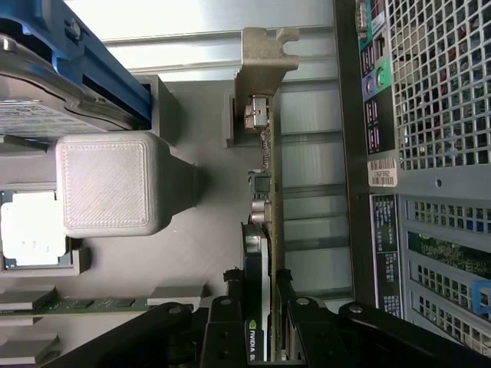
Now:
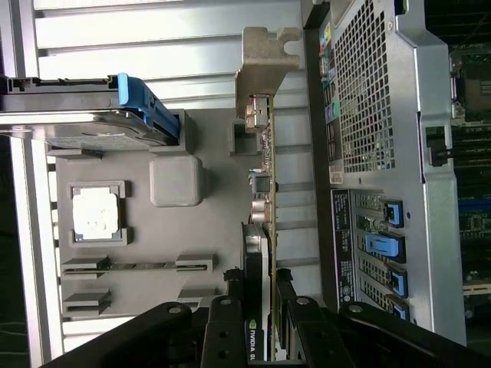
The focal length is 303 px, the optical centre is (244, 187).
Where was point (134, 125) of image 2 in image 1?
[40, 76]
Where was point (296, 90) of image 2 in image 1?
[320, 56]
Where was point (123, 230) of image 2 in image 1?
[75, 252]
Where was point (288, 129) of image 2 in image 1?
[308, 110]
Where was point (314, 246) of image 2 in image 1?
[346, 272]
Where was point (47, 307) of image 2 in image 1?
out of view
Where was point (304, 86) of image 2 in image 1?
[333, 49]
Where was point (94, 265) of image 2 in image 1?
[29, 306]
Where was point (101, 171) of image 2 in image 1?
[46, 168]
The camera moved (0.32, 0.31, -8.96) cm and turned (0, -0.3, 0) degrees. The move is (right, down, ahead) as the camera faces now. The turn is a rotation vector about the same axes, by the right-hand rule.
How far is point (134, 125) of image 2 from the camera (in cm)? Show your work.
Match in image 1: (40, 76)
Lens distortion: small
Corrected for the turn = (40, 76) rotated by (0, 0.3, 0) degrees = (42, 76)
Disparity in x = 42 - 134 = -92 px
Pixels from centre = 42 - 244 = -202 px
Depth = (focal length * move right - pixels from centre * move ahead) / disparity = (303 * 0.32 - (-202) * (-8.96)) / (-92) = (96.96 - 1809.92) / (-92) = -1712.96 / (-92) = 18.6 cm
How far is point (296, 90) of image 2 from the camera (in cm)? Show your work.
Match in image 1: (320, 56)
Lens distortion: small
Corrected for the turn = (320, 56) rotated by (0, 0.3, 0) degrees = (322, 56)
Disparity in y = 56 - 90 = -34 px
Pixels from centre = 56 - 187 = -131 px
Depth = (focal length * move down - pixels from centre * move ahead) / disparity = (303 * 0.31 - (-131) * (-8.96)) / (-34) = (93.93 - 1173.76) / (-34) = -1079.83 / (-34) = 31.8 cm
